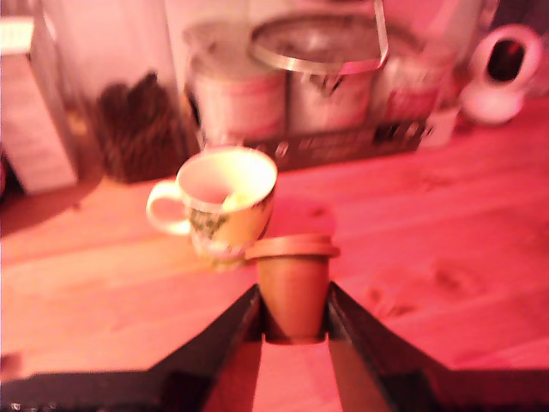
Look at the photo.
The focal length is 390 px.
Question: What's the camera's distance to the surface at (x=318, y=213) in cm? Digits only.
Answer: 39.3

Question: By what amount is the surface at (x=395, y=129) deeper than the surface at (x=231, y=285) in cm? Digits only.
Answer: 12.7

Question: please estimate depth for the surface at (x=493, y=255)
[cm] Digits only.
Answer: 34.6

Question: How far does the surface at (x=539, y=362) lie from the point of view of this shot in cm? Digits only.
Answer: 27.0

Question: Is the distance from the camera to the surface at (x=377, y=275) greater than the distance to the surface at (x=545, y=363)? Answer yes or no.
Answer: yes

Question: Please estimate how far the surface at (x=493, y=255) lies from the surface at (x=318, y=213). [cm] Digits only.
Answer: 16.0

